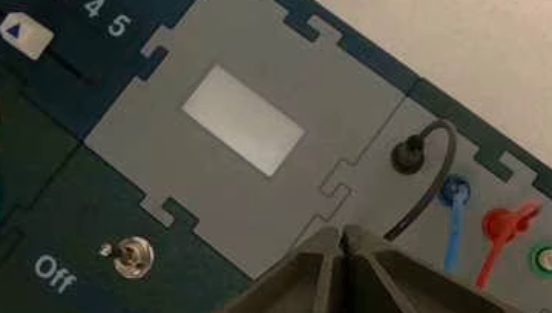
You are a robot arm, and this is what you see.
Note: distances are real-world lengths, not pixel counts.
Euclidean point (x=92, y=203)–point (x=281, y=169) = 8 centimetres.
point (x=92, y=203) observed depth = 28 centimetres.
dist point (x=63, y=34) to point (x=476, y=253) = 20 centimetres.
